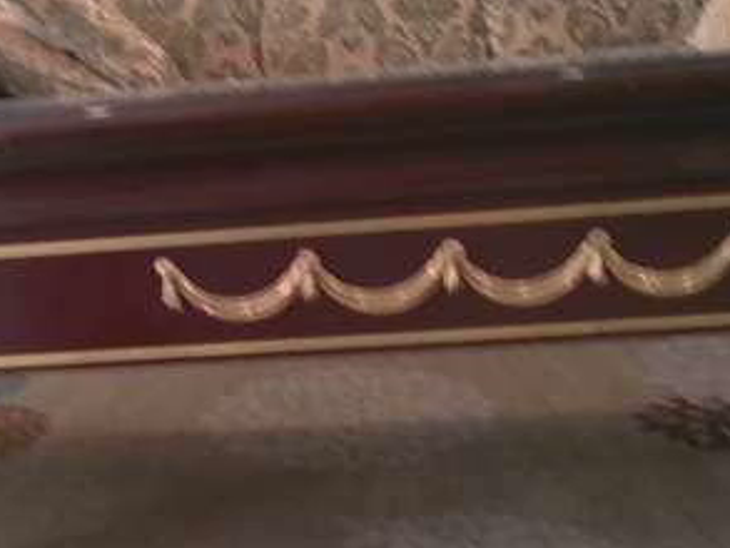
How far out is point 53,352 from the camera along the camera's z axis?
2.506ft

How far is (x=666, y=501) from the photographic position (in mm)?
1181

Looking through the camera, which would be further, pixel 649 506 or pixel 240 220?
pixel 649 506

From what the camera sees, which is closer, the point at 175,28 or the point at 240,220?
the point at 240,220

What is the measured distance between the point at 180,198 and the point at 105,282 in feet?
0.299

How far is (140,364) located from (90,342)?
0.145 ft

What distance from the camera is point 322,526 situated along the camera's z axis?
1.131 meters

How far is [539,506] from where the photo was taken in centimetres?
117.2

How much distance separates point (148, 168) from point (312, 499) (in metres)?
0.611

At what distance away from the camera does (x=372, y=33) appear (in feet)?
7.921

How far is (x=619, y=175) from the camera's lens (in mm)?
759

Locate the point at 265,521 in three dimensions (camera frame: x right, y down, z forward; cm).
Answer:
(-11.9, 29.8, 114.8)

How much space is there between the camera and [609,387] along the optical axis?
5.173 feet

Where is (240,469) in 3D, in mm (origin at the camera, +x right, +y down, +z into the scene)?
(-169, 266, 1304)

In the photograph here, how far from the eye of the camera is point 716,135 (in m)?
0.754

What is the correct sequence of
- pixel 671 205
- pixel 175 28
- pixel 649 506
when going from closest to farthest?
pixel 671 205 → pixel 649 506 → pixel 175 28

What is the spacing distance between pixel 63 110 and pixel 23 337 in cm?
18.9

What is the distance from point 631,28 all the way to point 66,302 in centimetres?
194.8

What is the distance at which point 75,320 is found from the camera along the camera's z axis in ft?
2.493

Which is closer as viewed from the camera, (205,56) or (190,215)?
(190,215)

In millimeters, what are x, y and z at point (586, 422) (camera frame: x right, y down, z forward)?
(310, 213, 1435)

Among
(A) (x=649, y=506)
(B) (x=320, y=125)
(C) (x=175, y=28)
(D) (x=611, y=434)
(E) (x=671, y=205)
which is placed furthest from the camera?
(C) (x=175, y=28)

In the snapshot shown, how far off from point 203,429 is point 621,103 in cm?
91.5
